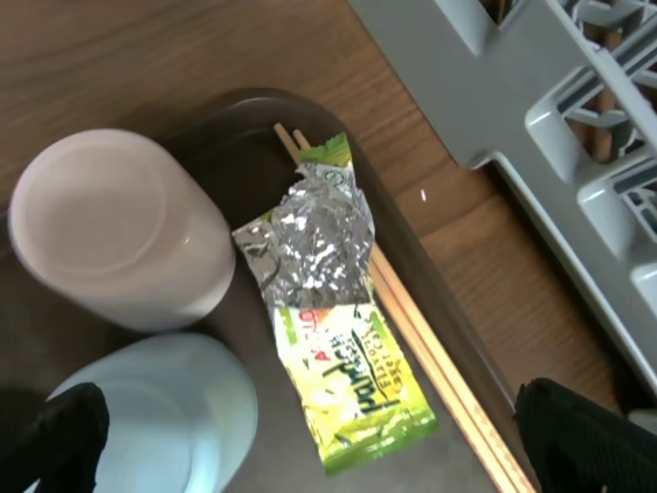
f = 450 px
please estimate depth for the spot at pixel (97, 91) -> Approx. 235 millimetres
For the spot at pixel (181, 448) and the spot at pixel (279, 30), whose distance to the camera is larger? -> The spot at pixel (279, 30)
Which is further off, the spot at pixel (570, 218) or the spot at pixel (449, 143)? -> The spot at pixel (449, 143)
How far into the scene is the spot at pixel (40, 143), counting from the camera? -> Approx. 225 millimetres
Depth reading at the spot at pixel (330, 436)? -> Approx. 204 millimetres
